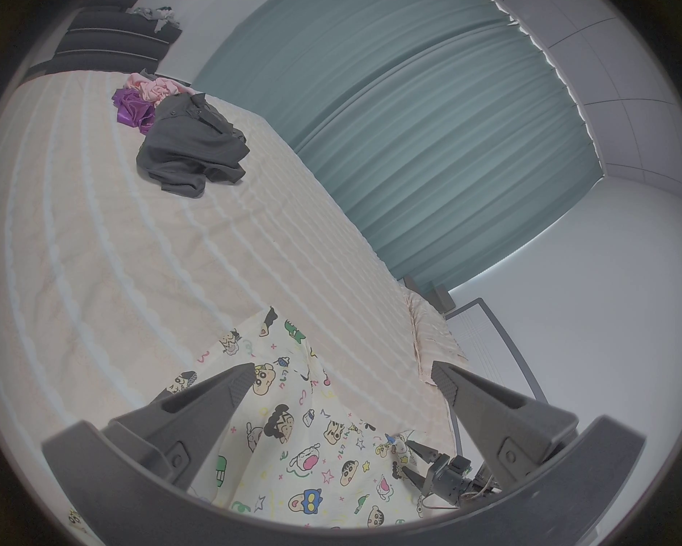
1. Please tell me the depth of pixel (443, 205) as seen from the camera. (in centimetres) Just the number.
126.5
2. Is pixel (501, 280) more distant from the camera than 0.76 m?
yes
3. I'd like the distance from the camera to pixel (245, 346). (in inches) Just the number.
9.5
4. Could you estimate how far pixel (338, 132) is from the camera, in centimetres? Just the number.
118.3
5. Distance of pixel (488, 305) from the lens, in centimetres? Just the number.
109.9
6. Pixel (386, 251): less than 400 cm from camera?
yes
